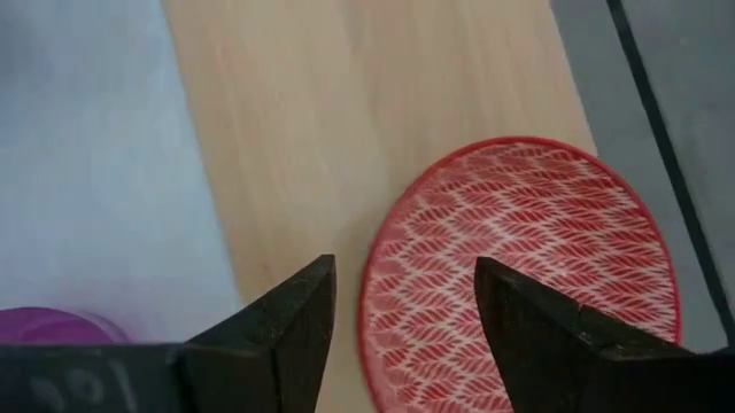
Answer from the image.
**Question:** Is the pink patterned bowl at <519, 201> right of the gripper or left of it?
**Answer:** right

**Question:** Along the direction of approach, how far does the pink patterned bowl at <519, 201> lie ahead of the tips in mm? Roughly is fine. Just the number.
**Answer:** 71

